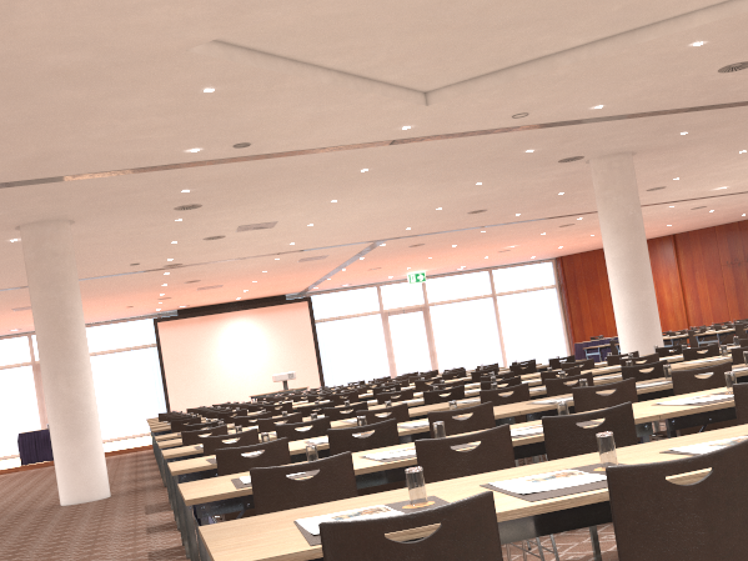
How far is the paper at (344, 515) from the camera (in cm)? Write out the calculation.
Edge pixels: (300, 529), (397, 510)
True size ≈ 29.8 cm
Apparent size = sqrt((397 - 300)^2 + (529 - 510)^2) = 99 px
Focal length ≈ 1110 px
Distance = focal length * true size / apparent size = 1110 * 29.8 / 99 = 334.1 cm
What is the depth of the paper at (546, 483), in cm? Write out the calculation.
Edge pixels: (495, 489), (603, 473)
True size ≈ 34.6 cm
Apparent size = sqrt((603 - 495)^2 + (489 - 473)^2) = 109 px
Distance = focal length * true size / apparent size = 1110 * 34.6 / 109 = 352.3 cm
